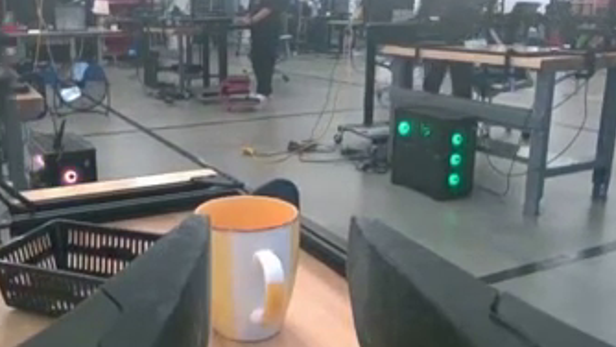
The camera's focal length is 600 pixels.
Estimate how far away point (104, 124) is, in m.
4.524
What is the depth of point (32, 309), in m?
0.544
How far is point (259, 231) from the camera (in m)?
0.455
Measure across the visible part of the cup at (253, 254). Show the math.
Real size ≈ 12.1 cm
Endpoints: (246, 196), (263, 337)
Apparent size = √((263 − 246)² + (337 − 196)²) = 142 px
